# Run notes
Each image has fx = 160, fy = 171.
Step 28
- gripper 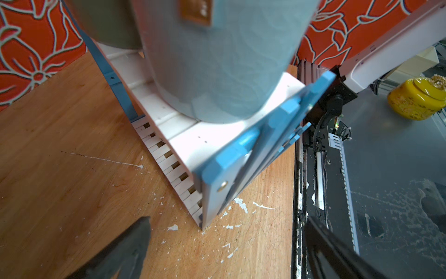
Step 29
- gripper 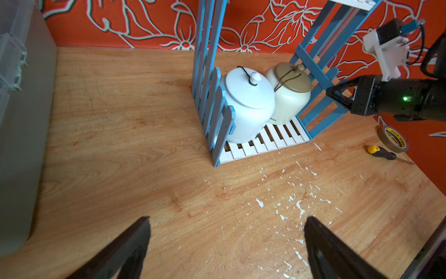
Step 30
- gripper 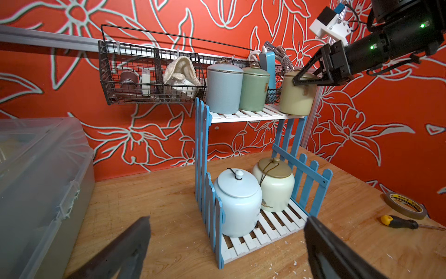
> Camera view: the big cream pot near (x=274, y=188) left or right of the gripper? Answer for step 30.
Right, I think.
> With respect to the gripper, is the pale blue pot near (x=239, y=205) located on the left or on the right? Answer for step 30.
I'm going with right.
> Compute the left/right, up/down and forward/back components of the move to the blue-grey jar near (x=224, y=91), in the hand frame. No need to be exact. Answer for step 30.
The fingertips need to go 0 cm to the left, 2 cm up and 26 cm forward.
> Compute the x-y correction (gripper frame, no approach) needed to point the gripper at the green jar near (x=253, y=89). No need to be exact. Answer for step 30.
6 cm to the right and 1 cm up to line up with the green jar near (x=253, y=89).
